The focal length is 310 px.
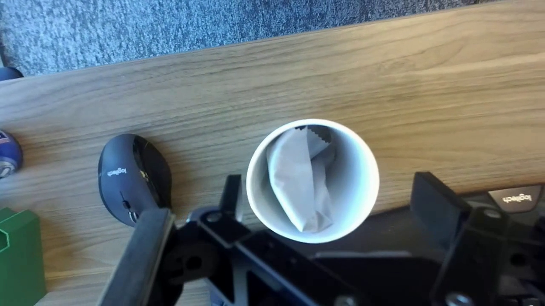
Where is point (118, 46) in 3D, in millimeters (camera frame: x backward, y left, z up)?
(-1025, 503, 351)

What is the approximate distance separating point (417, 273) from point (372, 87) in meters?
0.238

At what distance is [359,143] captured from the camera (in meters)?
0.202

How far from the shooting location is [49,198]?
35.1 centimetres

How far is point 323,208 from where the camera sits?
0.239 metres

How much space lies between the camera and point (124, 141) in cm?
30.7

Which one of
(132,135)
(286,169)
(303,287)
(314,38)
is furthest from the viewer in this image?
(132,135)

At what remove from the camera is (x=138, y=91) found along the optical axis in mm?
316

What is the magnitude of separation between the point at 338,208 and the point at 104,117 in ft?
0.829

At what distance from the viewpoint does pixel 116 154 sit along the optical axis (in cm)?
30.3

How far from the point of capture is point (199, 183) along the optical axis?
1.098ft

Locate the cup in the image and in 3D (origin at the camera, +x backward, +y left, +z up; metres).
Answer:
(357,183), at (-0.235, -0.065, -0.023)

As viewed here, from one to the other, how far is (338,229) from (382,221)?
0.117m

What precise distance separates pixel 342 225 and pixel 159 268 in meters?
0.159

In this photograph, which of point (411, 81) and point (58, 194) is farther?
point (58, 194)

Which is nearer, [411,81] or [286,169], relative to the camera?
[286,169]

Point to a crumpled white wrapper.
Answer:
[293,178]

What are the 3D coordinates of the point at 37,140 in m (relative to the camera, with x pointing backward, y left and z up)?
(-0.335, 0.252, 0.013)

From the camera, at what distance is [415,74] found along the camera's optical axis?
29.4cm
